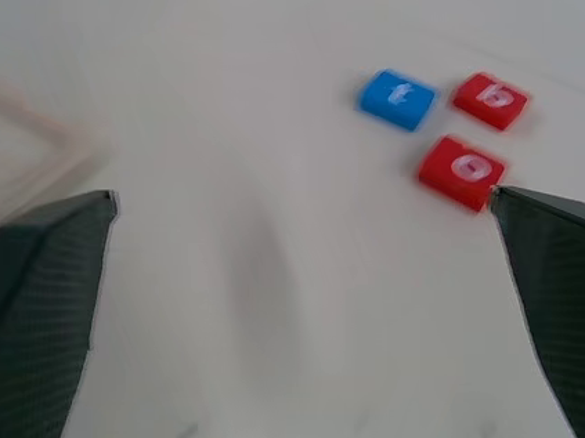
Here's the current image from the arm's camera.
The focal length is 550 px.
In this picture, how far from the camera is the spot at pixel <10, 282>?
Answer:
about 6.4 centimeters
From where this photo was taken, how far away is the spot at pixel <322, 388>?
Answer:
about 18.5 centimeters
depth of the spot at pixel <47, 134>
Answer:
about 24.4 centimeters
